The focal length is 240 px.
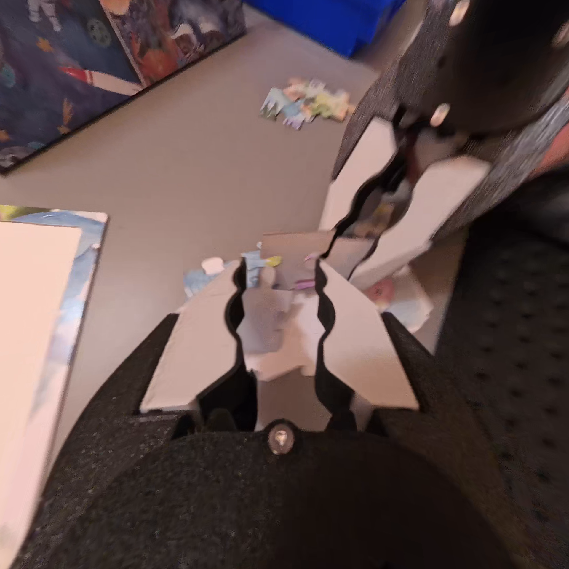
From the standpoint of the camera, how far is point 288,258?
15.8 cm

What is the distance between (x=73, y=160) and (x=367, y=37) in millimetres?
332

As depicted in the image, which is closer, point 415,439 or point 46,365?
point 415,439

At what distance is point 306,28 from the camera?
295 millimetres

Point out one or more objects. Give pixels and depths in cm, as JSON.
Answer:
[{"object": "dark space-pattern box", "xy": [61, 77], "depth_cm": 19.1}, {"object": "blue bin", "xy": [323, 21], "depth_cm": 28.0}, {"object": "grey table", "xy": [184, 169], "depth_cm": 21.8}]

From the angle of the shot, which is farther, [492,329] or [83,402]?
[492,329]

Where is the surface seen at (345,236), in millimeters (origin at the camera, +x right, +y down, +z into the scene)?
(55, -44, 217)

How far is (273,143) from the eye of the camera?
0.791 feet

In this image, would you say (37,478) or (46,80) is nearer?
(37,478)

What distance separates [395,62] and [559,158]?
4.07 inches

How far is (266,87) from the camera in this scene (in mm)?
264

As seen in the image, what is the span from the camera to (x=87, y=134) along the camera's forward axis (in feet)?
0.706

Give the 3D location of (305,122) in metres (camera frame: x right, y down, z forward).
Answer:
(0.023, -0.174, 0.256)

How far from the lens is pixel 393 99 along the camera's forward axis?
0.438 ft

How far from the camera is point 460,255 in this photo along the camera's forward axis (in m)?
0.230

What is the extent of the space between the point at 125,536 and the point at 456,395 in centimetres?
7.8

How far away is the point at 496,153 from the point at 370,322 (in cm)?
10.3

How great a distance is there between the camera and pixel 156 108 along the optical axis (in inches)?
9.24
